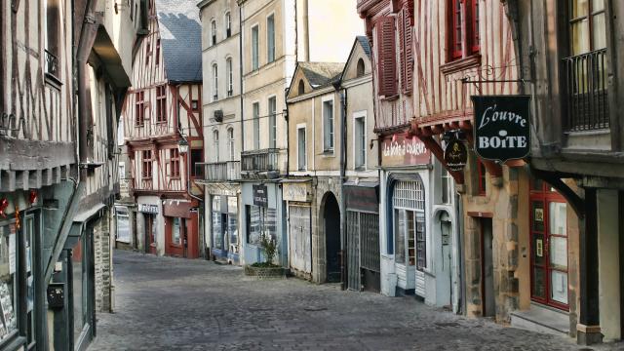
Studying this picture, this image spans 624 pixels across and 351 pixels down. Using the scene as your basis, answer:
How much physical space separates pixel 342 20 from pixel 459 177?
13963 millimetres

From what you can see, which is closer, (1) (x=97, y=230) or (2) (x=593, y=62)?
(2) (x=593, y=62)

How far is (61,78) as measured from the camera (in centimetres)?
1122

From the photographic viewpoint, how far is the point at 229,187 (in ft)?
118

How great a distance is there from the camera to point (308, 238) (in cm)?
2750

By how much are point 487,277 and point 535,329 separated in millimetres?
2331

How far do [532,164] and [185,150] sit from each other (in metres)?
27.2

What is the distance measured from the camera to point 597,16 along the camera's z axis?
11.1 meters

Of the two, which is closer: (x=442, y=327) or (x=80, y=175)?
(x=80, y=175)

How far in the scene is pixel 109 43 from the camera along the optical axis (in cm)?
1523

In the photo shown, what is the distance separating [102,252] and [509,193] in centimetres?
884

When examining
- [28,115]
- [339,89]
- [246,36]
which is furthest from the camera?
[246,36]

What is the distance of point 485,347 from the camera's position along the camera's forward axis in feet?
44.3

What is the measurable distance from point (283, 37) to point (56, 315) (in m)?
18.8

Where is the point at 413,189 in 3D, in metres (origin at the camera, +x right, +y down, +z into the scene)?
(2.12, 0.29, 20.00)

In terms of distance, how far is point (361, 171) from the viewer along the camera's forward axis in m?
23.7

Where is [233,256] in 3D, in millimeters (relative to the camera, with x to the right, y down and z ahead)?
(-2934, 3044, 35875)

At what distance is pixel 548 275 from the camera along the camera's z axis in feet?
48.1

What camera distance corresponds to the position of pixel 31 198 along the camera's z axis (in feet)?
31.7

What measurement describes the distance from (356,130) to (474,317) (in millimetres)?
8410

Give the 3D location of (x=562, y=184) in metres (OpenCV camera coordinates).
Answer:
(3.24, 0.12, 12.42)

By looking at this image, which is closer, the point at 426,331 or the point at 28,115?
the point at 28,115

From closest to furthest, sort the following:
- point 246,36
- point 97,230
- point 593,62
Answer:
point 593,62 → point 97,230 → point 246,36
